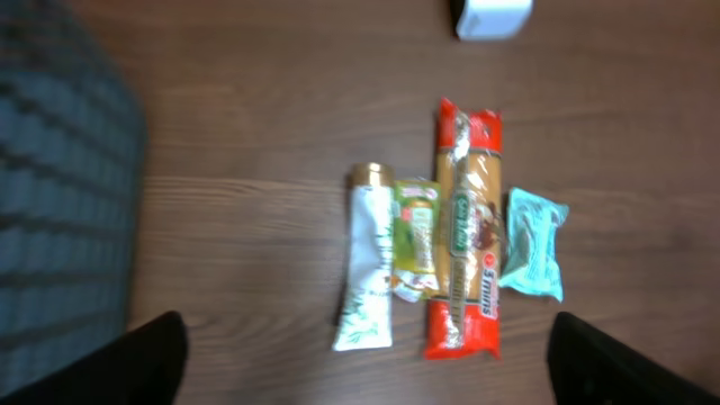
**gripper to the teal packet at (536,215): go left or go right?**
right

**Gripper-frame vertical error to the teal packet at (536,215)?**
down: 13.9 centimetres

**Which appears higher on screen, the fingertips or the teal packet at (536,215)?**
the teal packet at (536,215)

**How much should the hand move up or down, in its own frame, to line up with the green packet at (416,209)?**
down: 11.8 centimetres

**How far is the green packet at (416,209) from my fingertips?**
approx. 32.9 centimetres

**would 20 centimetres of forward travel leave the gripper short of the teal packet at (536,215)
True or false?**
true

